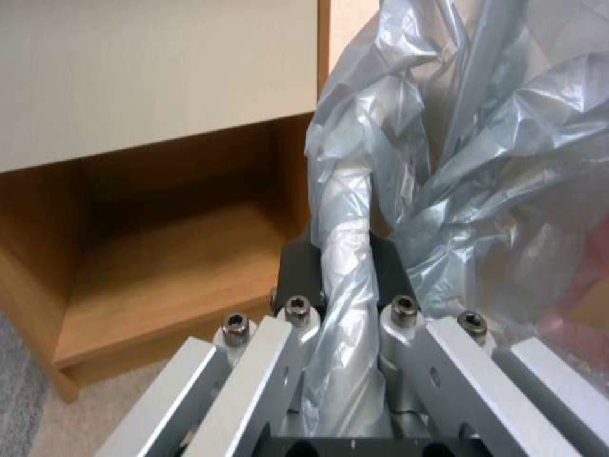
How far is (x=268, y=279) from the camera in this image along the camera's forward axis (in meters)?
0.49

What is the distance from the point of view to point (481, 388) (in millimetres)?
67

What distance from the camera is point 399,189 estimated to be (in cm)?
14.0

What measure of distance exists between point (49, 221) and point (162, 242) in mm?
158

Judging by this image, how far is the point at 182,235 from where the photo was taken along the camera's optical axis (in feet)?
1.84

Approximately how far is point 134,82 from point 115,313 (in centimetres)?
28.5

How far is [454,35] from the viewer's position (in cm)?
12.2

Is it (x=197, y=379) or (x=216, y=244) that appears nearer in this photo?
(x=197, y=379)

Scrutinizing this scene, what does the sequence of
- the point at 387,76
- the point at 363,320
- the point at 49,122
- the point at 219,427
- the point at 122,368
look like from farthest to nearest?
the point at 122,368 > the point at 49,122 > the point at 387,76 > the point at 363,320 > the point at 219,427

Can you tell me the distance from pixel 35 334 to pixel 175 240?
0.707 ft

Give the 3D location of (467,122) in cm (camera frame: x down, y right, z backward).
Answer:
(-3.4, 7.1, -13.4)

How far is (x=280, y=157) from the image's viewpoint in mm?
611

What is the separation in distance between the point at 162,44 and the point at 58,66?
0.278 ft

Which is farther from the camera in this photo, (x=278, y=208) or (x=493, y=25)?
(x=278, y=208)

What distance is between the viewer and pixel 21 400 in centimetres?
44.7

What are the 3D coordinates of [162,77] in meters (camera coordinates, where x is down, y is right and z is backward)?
(-0.106, -0.134, -0.291)

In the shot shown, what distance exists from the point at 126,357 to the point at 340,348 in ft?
1.54

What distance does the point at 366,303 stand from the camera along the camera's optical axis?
0.10 metres

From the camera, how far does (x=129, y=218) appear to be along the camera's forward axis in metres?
0.59

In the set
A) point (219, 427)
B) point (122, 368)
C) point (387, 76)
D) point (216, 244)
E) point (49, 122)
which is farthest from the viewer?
point (216, 244)

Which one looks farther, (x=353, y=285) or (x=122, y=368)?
(x=122, y=368)

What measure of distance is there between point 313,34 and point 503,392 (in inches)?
12.10

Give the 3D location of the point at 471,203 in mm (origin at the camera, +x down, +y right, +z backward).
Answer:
(-9, 81, -148)
